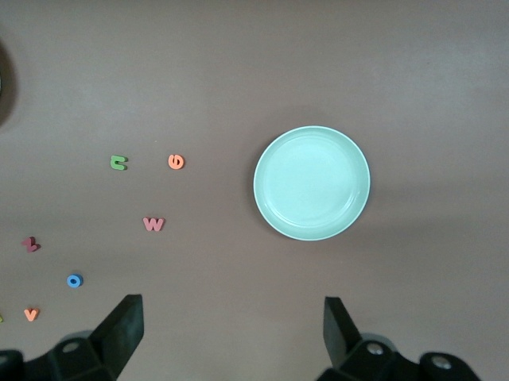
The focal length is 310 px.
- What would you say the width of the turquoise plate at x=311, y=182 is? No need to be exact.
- Measured across, the turquoise plate at x=311, y=182 comes to 20 cm.
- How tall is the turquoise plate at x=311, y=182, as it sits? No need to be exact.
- The turquoise plate at x=311, y=182 rises 2 cm from the work surface.
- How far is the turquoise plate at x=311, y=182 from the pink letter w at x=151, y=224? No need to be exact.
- The direct distance between the turquoise plate at x=311, y=182 and the pink letter w at x=151, y=224 works out to 30 cm.
